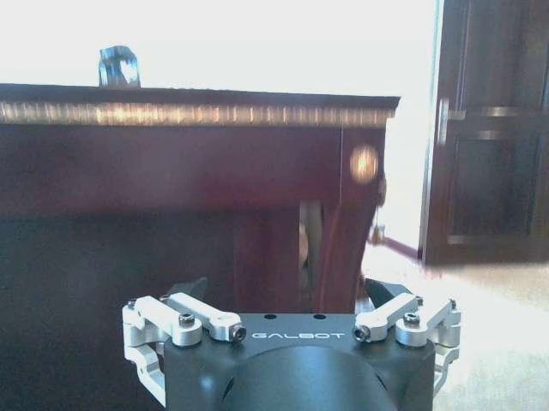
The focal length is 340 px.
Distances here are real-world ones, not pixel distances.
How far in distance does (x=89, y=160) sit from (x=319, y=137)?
29.4 cm

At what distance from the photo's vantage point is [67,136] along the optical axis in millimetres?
392

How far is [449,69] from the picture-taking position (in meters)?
1.757

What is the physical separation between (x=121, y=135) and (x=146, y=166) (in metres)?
0.046

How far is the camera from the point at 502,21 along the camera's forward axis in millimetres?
1692

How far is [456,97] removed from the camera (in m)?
1.769

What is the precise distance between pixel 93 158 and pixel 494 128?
6.600ft

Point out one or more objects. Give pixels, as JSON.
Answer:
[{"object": "can", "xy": [117, 66]}]

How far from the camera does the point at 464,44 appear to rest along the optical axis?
1.725 meters

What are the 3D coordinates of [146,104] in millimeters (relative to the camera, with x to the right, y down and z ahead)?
(-147, -123, 398)

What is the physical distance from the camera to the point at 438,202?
6.240ft

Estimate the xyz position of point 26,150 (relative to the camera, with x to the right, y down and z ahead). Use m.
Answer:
(-0.285, -0.067, 0.388)

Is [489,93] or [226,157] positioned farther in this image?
[489,93]

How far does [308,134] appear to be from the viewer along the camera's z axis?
1.488ft

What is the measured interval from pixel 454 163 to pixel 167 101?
6.069ft

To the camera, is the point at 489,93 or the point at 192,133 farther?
the point at 489,93

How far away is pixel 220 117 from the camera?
422mm
